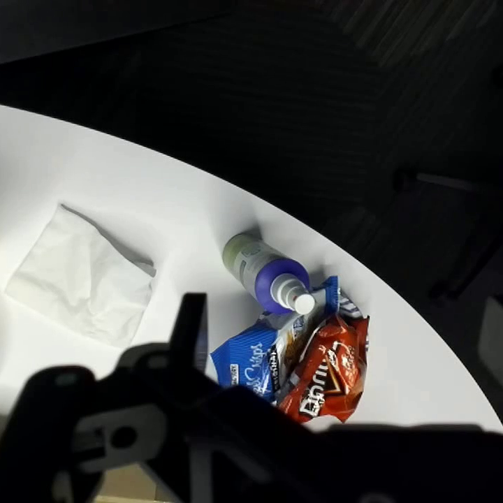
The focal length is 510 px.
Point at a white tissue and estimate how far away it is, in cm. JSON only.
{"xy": [75, 281], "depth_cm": 52.8}
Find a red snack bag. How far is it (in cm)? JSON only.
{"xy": [330, 372], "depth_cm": 55.1}
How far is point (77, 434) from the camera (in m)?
0.095
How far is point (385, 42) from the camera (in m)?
1.405
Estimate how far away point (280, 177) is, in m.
1.422
